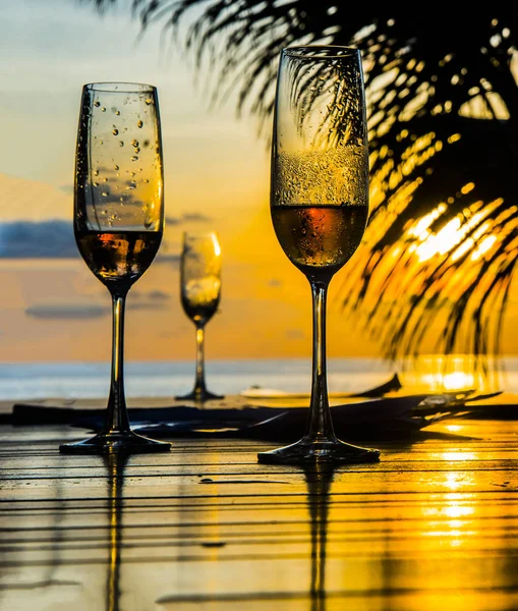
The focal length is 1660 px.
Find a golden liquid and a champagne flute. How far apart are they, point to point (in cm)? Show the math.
Golden liquid: pixel (320, 235), depth ~ 91.8 cm
Champagne flute: pixel (319, 208), depth ~ 91.0 cm
Difference across the image ~ 1.5 cm
Depth difference = 91.8 - 91.0 = 0.8 cm
Distance = sqrt(difference across the image**2 + depth difference**2) = sqrt(1.5**2 + 0.8**2) = 1.7 cm
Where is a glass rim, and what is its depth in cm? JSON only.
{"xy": [321, 51], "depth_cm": 92.4}
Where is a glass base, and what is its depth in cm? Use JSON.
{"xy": [319, 453], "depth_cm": 87.6}
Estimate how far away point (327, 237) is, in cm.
92.0
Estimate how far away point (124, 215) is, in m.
0.965
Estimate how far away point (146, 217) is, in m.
0.968
